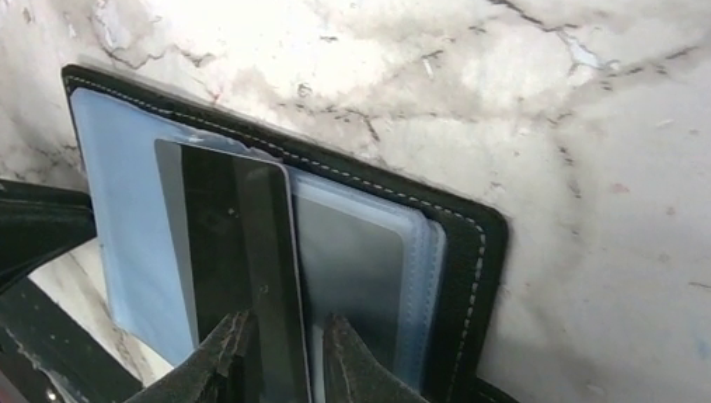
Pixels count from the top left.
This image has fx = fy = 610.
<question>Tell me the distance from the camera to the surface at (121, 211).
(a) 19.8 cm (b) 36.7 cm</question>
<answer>(a) 19.8 cm</answer>
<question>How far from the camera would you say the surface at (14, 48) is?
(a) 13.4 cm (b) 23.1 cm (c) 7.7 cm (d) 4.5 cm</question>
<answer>(b) 23.1 cm</answer>
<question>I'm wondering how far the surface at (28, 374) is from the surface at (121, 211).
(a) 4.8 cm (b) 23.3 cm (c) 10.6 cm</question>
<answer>(b) 23.3 cm</answer>
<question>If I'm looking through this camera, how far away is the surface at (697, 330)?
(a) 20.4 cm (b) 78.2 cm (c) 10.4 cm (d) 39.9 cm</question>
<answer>(c) 10.4 cm</answer>
